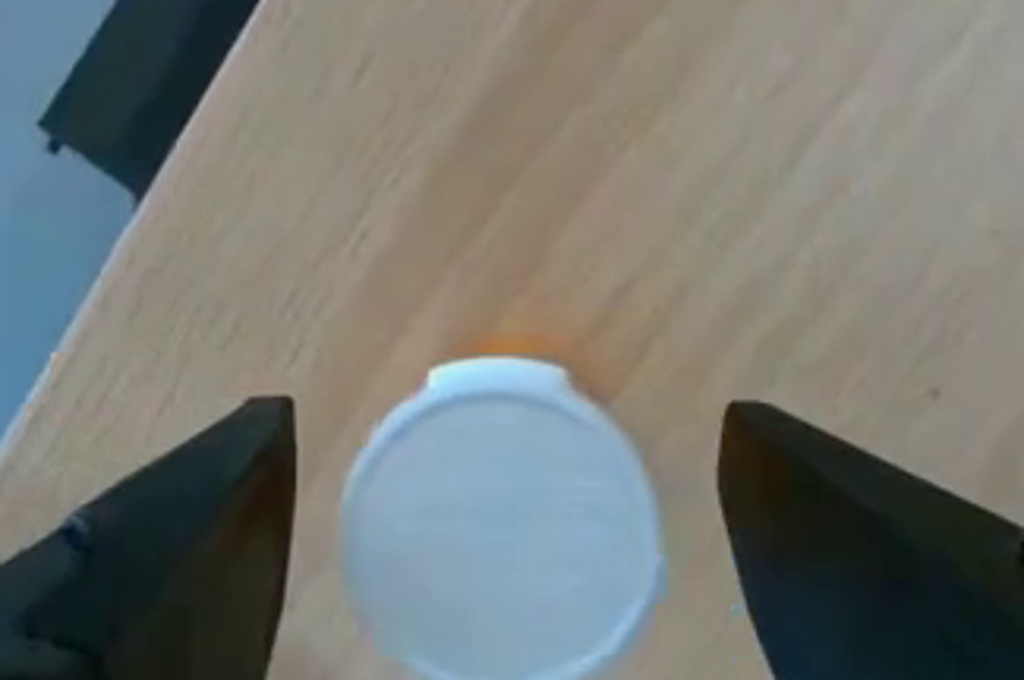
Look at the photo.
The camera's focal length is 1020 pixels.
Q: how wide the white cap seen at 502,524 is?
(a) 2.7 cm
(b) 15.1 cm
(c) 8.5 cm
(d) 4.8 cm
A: (a) 2.7 cm
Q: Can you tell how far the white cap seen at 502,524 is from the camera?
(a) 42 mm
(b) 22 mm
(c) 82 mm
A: (c) 82 mm
